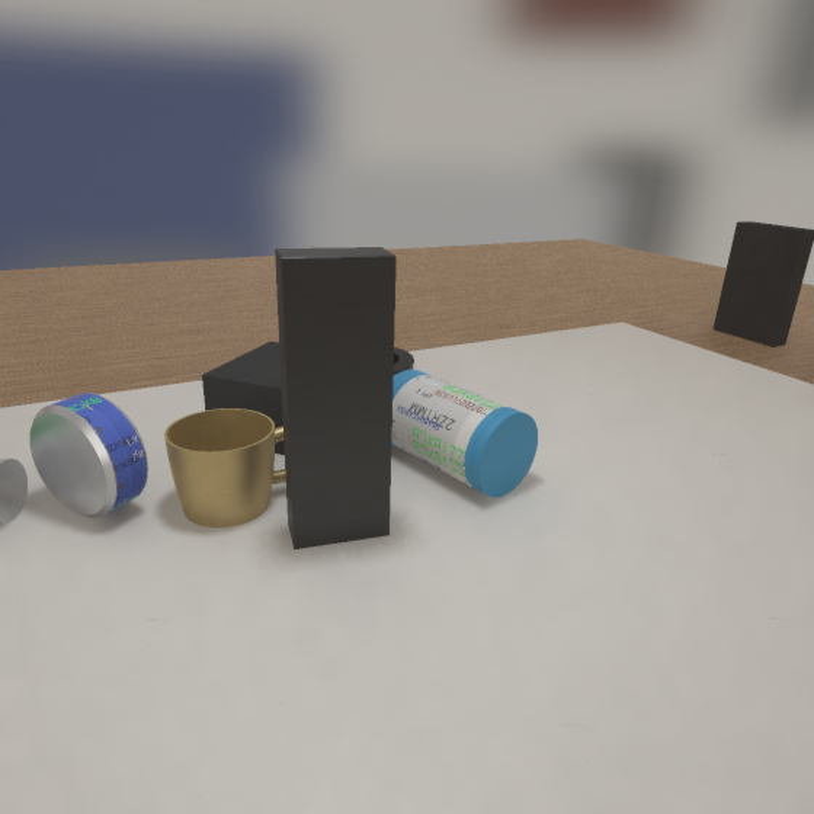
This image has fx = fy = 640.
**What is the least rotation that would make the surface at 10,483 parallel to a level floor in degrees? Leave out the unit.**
90

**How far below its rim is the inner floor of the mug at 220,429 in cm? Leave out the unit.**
6

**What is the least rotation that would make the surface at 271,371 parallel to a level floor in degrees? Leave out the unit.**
0

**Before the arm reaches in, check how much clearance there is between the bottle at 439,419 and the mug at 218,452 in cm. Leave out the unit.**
7

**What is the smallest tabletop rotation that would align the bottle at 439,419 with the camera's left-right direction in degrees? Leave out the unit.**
49

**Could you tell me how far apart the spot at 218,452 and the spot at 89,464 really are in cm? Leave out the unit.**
9

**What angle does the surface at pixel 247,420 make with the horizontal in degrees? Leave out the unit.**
88

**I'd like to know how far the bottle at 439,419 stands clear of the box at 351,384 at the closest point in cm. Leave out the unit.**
6

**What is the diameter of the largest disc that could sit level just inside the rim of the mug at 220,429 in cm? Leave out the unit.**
7

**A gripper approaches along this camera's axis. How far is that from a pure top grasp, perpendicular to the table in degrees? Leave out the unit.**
67

